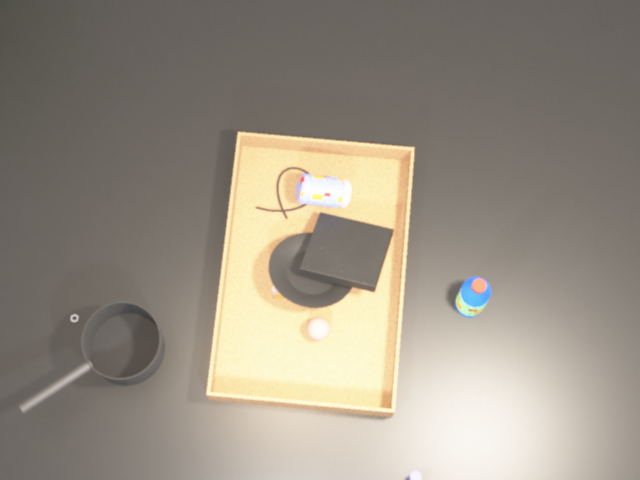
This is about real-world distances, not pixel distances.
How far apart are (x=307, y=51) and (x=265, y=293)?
0.600 meters

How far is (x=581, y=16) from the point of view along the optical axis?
9.491 feet

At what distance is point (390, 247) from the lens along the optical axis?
2724mm

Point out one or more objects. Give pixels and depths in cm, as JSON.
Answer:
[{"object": "box", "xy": [346, 252], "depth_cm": 264.0}]

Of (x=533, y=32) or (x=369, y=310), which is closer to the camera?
(x=369, y=310)

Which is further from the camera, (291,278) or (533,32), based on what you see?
(533,32)

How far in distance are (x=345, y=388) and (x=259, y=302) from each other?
271 millimetres

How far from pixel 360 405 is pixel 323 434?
102mm

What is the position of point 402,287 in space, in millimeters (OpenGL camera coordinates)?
(180, -104, -2624)

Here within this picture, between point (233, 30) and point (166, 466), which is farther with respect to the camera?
point (233, 30)

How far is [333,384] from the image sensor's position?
2635mm

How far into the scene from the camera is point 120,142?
2.794 m

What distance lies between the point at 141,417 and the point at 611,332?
1.054m

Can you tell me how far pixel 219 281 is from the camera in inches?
106.38

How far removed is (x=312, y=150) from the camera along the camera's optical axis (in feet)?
9.105

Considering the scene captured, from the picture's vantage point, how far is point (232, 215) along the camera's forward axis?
270.5cm

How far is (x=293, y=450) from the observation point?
2.597 metres

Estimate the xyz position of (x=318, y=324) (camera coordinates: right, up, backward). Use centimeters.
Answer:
(-0.3, -18.4, -261.9)
